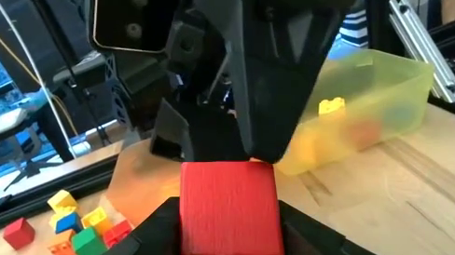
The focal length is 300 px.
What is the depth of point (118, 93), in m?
0.436
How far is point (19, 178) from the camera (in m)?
3.014
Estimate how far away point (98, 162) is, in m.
0.563
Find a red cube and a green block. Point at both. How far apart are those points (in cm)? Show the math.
Red cube: pixel (20, 232), depth ≈ 44.6 cm
Green block: pixel (89, 248), depth ≈ 35.5 cm
Gap in the image plane ≈ 13.5 cm
Depth gap = 44.6 - 35.5 = 9.1 cm
Distance = sqrt(gap in the image plane^2 + depth gap^2) = sqrt(13.5^2 + 9.1^2) = 16.3 cm
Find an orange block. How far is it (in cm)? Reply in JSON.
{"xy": [61, 246], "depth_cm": 37.1}
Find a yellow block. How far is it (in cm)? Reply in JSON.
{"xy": [98, 220], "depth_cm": 39.4}
